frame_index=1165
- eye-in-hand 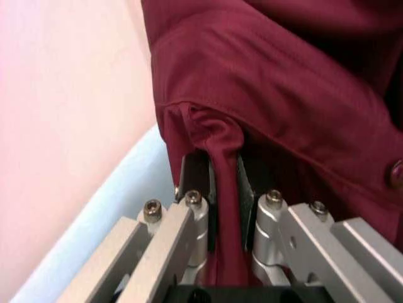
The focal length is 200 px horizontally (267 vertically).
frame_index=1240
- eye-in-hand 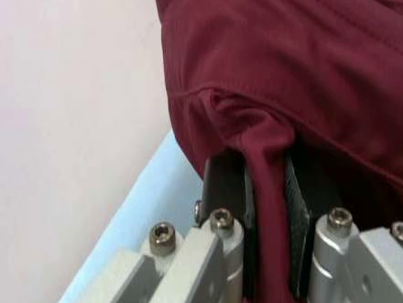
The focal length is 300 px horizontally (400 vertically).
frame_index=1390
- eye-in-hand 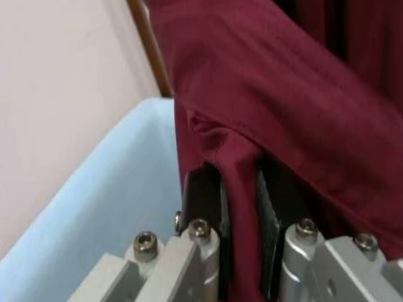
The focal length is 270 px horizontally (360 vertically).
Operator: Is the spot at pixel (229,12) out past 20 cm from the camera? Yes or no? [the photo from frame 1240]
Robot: No.
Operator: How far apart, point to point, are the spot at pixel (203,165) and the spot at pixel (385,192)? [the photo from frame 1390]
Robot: ~9 cm.
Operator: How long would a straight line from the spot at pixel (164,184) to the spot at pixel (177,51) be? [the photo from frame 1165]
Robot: ~46 cm.
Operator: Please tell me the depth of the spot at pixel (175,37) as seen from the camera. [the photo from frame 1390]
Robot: ~14 cm.
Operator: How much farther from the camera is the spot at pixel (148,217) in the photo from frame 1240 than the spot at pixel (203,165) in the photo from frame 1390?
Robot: 52 cm.
